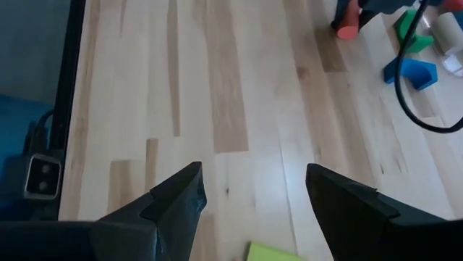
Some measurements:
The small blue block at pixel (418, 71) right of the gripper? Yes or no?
yes
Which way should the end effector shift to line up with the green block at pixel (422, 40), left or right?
Pretty sure it's right.
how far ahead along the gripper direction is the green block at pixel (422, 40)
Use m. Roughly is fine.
0.30 m.
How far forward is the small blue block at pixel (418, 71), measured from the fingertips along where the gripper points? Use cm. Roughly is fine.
It's 27 cm.
